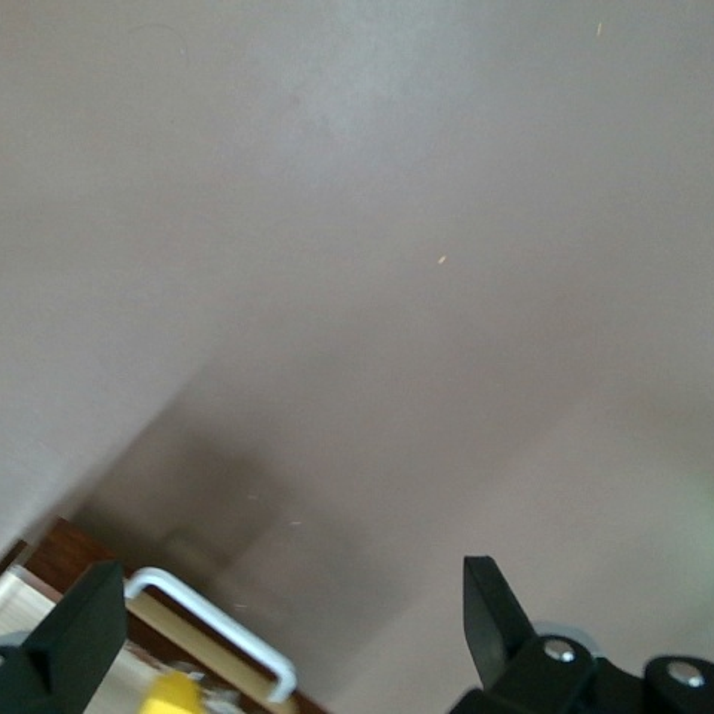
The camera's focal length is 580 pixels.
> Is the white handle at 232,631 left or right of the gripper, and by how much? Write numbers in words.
Left by seven centimetres.
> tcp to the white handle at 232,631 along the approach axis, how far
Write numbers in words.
Twenty-nine centimetres.
